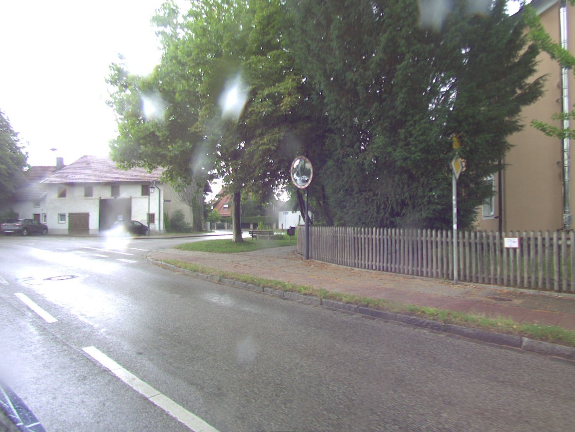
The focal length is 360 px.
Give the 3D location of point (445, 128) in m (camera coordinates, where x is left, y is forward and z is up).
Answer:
(-3.19, 7.21, 1.70)

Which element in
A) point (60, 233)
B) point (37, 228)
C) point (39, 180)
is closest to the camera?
point (37, 228)

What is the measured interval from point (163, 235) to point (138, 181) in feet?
21.3

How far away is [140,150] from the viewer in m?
14.9

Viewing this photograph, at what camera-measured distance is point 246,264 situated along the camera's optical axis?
35.0 ft

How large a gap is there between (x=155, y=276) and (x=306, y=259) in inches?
171

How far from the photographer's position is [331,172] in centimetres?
959

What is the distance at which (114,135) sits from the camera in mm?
16837

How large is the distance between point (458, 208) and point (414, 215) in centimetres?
91

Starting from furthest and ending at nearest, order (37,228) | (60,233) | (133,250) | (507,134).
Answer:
(60,233) > (37,228) > (133,250) > (507,134)

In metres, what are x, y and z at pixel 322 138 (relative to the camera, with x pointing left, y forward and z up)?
(-0.96, 9.76, 2.05)

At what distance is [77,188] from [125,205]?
593 centimetres

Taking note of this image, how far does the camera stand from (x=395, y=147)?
7468 millimetres

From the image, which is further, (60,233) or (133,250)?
(60,233)

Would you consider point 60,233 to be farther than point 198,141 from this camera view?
Yes

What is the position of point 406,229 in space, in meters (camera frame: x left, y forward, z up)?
(-2.81, 8.49, -0.30)

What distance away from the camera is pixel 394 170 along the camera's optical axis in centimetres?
796

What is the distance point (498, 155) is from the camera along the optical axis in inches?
298

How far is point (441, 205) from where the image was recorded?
27.3 feet

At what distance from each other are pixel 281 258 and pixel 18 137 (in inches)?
1645

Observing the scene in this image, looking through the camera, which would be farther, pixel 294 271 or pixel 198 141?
pixel 198 141

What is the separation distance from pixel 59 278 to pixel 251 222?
158ft

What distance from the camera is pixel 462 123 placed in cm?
712
